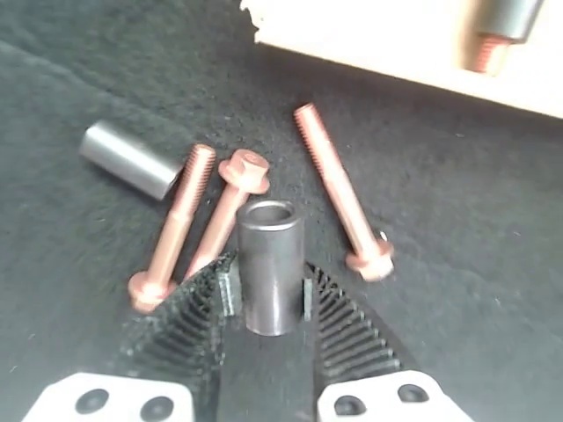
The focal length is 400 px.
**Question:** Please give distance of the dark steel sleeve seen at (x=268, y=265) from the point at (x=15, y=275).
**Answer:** approximately 145 mm

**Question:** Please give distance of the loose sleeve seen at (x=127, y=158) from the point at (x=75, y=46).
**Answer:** approximately 48 mm

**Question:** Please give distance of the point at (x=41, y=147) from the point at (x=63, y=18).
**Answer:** approximately 53 mm

